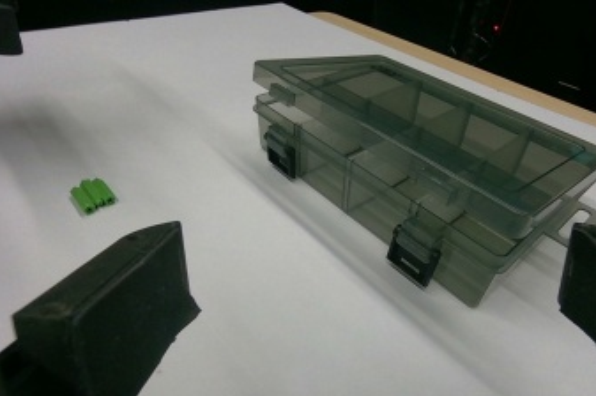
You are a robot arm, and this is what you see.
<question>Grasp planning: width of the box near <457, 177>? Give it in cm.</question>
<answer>20.2 cm</answer>
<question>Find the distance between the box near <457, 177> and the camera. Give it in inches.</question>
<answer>6.7 in</answer>
